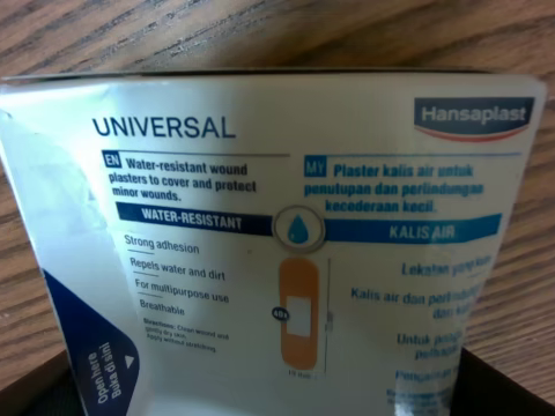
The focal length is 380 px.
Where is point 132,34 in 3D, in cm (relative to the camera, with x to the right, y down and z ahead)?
(-3.2, -3.9, 8.2)

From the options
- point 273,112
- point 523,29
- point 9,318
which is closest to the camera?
point 273,112

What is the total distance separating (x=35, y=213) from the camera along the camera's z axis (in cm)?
6.2

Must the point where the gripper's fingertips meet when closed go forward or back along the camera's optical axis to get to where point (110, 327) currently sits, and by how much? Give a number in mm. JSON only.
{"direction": "back", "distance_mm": 24}

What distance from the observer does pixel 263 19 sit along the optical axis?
0.08m

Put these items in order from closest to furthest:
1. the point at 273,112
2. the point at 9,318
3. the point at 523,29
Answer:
the point at 273,112
the point at 523,29
the point at 9,318

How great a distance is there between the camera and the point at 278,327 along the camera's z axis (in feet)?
0.21

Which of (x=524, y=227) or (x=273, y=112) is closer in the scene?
(x=273, y=112)

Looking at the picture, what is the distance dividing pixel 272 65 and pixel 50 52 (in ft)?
0.17

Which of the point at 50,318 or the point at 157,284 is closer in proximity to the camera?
the point at 157,284

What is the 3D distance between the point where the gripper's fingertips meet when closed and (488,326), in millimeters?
71

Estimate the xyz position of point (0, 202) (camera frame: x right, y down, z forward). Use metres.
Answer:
(-0.074, -0.001, 0.096)

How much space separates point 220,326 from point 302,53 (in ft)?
0.20

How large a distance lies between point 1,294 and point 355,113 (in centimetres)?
11.4

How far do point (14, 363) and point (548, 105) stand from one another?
169 mm

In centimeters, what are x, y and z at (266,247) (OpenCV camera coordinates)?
(-0.2, 0.6, 5.9)

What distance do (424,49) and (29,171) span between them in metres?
0.08

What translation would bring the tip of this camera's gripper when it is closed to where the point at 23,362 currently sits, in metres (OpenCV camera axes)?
(-0.077, 0.015, 0.021)

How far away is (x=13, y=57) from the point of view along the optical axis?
8.3 centimetres

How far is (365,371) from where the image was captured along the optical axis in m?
0.06

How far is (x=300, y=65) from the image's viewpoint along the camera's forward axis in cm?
8.6

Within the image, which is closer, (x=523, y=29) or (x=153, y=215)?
(x=153, y=215)

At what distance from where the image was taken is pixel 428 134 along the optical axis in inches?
1.93

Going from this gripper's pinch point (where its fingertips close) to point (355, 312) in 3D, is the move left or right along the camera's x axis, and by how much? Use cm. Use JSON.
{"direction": "right", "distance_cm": 1.6}

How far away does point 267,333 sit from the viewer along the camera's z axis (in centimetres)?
6.5

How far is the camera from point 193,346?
0.233 feet
